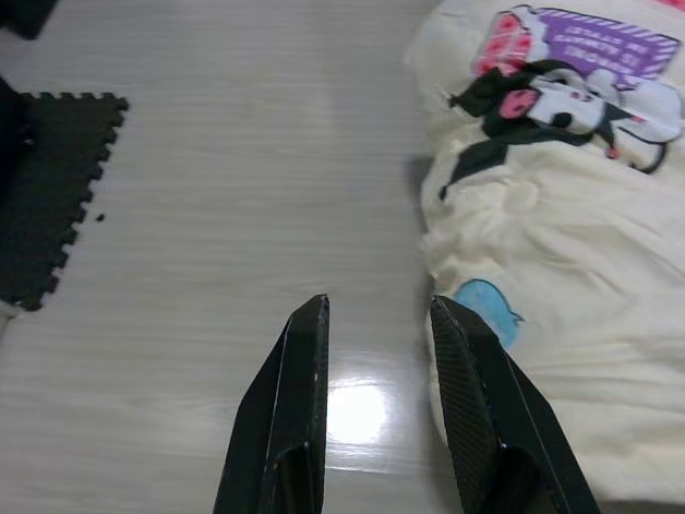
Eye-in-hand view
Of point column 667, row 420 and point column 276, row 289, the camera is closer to point column 667, row 420.
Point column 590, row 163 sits 0.356 meters from the camera.
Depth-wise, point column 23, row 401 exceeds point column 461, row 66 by 0.278 meters.
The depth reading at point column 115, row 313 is 0.827 meters.
